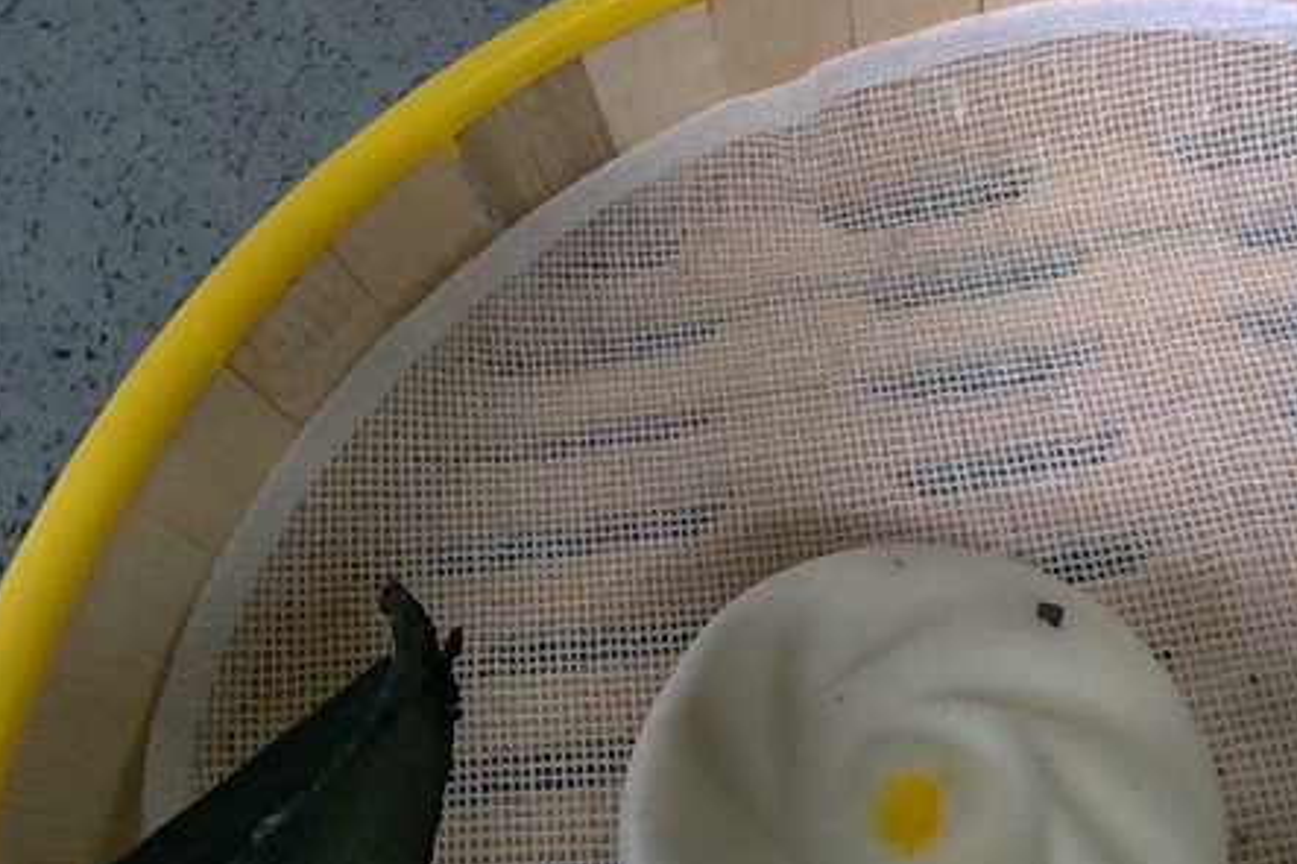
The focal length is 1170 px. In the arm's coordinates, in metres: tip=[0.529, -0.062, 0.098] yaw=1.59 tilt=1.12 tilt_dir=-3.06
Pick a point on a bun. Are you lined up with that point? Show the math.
Bun: pixel (923, 839)
Spot straight below the gripper: (921, 683)
Error right in the image: about 0.000 m
Error up in the image: about -0.013 m
Image right, in the arm's axes = (cos(yaw), sin(yaw)) = (cos(1.59), sin(1.59)) = (-0.019, 1.000)
Image up, in the arm's axes = (-sin(yaw), cos(yaw)) = (-1.000, -0.019)
Move = error right * image right + error up * image up = 0.000 * (-0.019, 1.000) + (-0.013) * (-1.000, -0.019) = (0.013, 0.000) m
Target = tip + move = (0.529, -0.062) + (0.013, 0.000) = (0.542, -0.062) m
Distance to move = sqrt(0.013^2 + 0.000^2) = 0.013 m
Lined up (within 0.02 m)? 0.013 < 0.02, so yes
